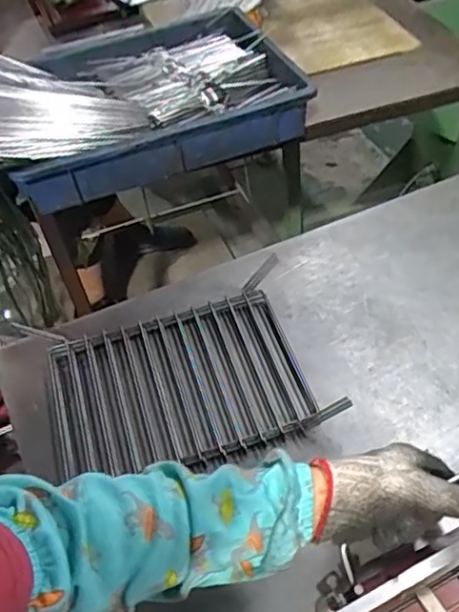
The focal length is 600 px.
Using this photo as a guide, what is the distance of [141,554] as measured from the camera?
38.6 cm

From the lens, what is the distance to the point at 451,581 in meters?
0.45

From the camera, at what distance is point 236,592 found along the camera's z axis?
1.552 feet

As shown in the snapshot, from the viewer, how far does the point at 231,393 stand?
0.66m

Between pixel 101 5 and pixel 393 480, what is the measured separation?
3.803ft

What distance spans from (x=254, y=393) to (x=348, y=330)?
0.13 m

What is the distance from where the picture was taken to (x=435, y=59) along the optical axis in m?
1.08

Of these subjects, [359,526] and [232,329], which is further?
[232,329]

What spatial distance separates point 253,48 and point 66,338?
58.4 centimetres

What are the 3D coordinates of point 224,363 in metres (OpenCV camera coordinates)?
(-0.005, 0.066, 0.676)

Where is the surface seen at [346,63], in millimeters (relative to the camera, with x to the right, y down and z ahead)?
(214, -429, 1137)

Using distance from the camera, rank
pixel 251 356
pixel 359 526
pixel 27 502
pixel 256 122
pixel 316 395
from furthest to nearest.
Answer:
pixel 256 122
pixel 251 356
pixel 316 395
pixel 359 526
pixel 27 502

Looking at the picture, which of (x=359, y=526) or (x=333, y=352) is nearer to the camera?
(x=359, y=526)

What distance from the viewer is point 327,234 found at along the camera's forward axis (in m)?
0.78

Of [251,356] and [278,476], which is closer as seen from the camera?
[278,476]

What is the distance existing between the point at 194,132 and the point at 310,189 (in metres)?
1.64

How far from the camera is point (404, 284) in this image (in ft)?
2.29

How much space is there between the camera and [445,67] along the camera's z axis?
105.4 cm

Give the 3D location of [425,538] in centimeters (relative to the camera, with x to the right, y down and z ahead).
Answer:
(16.6, 19.6, 47.6)

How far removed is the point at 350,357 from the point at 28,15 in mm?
1066

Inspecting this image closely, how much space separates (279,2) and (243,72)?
1.100 ft

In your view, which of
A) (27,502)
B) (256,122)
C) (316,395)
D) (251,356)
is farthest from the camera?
(256,122)

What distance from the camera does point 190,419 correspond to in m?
0.66
